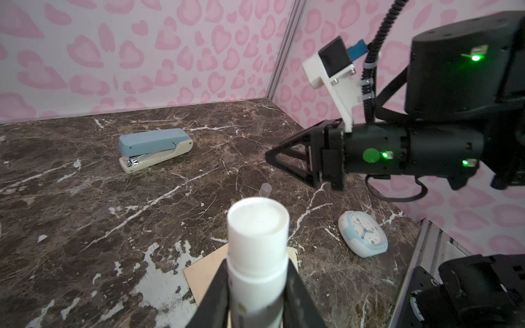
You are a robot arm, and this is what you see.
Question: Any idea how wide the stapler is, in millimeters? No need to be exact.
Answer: 67 mm

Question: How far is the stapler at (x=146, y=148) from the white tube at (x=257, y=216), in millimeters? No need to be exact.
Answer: 382 mm

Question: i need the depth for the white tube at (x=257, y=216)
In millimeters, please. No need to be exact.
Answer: 68 mm

